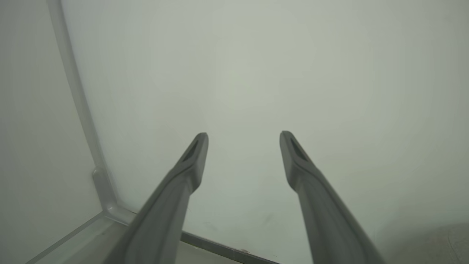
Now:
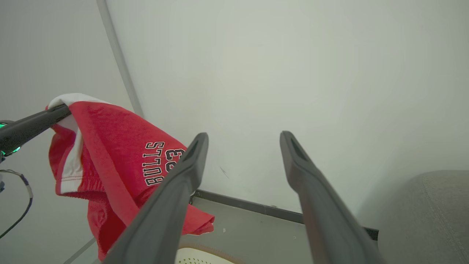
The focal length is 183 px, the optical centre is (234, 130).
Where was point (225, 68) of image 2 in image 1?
[185, 67]
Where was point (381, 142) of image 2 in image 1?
[388, 179]
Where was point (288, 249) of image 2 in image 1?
out of view
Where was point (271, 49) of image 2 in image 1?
[243, 43]
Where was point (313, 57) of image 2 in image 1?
[298, 56]
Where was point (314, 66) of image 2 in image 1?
[300, 69]
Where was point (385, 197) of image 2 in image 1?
[389, 252]
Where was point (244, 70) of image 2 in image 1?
[209, 71]
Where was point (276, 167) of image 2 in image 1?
[247, 202]
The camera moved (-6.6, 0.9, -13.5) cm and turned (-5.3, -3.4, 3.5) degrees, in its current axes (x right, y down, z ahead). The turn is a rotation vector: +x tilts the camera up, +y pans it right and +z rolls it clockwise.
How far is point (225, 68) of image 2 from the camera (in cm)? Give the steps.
Same point in image 1: (185, 67)
Lens distortion: small
Corrected for the turn = (185, 67) rotated by (5.3, 3.4, -3.5) degrees = (191, 51)
Shift in x = 191 - 225 = -34 px
Pixels from centre = 191 - 234 = -43 px
Depth = (focal length * move right - pixels from centre * move ahead) / shift = (183 * (-6.6) - (-43) * (-13.5)) / (-34) = (-1207.8 - 580.5) / (-34) = -1788.3 / (-34) = 52.6 cm
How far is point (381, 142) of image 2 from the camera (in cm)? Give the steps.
Same point in image 1: (388, 179)
Lens distortion: small
Corrected for the turn = (388, 179) rotated by (5.3, 3.4, -3.5) degrees = (407, 153)
Shift in x = 407 - 381 = 26 px
Pixels from centre = 407 - 234 = 173 px
Depth = (focal length * move right - pixels from centre * move ahead) / shift = (183 * (-6.6) - 173 * (-13.5)) / 26 = (-1207.8 - (-2335.5)) / 26 = 1127.7 / 26 = 43.4 cm
